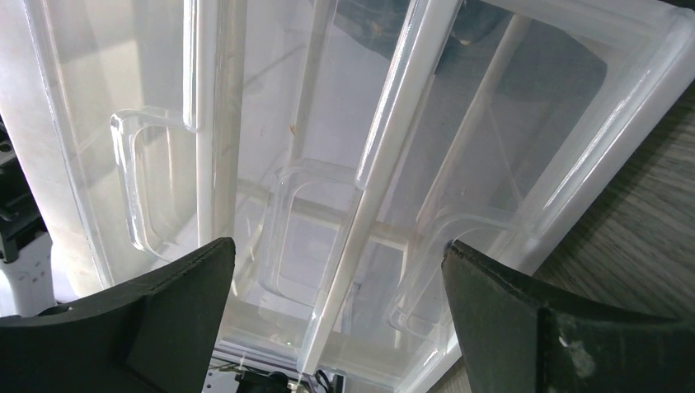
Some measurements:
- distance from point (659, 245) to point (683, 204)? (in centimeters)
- 1.2 centimeters
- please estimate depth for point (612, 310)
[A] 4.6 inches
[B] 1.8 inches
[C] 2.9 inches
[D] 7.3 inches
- C
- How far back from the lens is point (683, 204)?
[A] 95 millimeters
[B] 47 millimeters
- A
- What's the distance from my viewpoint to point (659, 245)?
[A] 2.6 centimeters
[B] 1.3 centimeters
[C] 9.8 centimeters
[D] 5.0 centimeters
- C
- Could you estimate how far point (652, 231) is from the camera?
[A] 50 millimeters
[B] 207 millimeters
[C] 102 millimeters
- C
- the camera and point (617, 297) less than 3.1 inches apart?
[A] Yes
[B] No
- B
